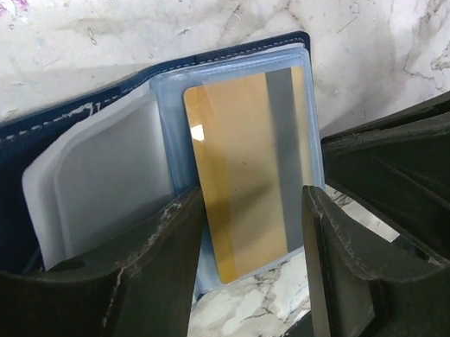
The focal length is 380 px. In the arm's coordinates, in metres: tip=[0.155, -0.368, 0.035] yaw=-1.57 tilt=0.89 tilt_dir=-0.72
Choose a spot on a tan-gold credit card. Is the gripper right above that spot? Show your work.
Tan-gold credit card: at (247, 111)
Where the gripper would land: (242, 188)
Offset right in the picture: about 0.003 m
Offset up in the picture: about 0.032 m
Picture right, in the arm's axes = (cos(yaw), sin(yaw)) = (cos(-1.57), sin(-1.57)) = (0.001, -1.000)
Picture up, in the arm's axes = (-sin(yaw), cos(yaw)) = (1.000, 0.001)
Move = offset right * picture right + offset up * picture up = 0.003 * (0.001, -1.000) + 0.032 * (1.000, 0.001) = (0.032, -0.003) m
New position = tip + move = (0.155, -0.368) + (0.032, -0.003) = (0.187, -0.371) m
Distance to move = sqrt(0.032^2 + (-0.003)^2) = 0.032 m
Lined up (within 0.02 m)? 0.032 >= 0.02, so no
